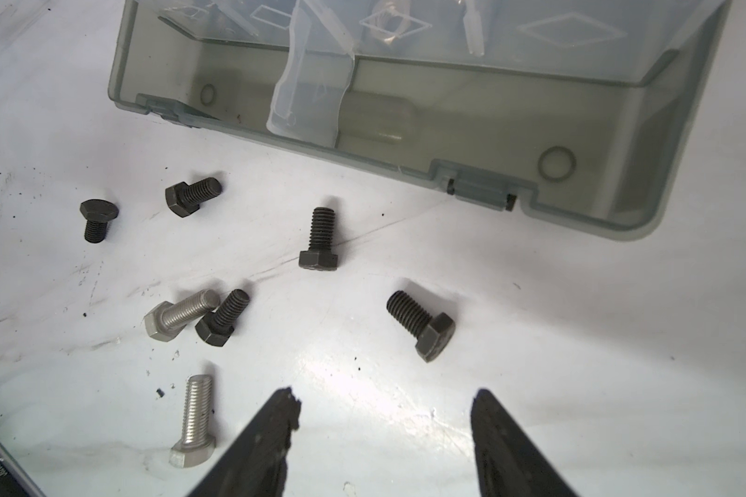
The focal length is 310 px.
left or right of the jaws: the dark screw seen at column 432, row 330
Right
How distant is the long silver hex-head screw seen at column 193, row 450 from the gripper fingertips?
0.186 meters
Along the approach direction, how far must the gripper still advance to reach the dark screw seen at column 432, row 330?
0.048 meters
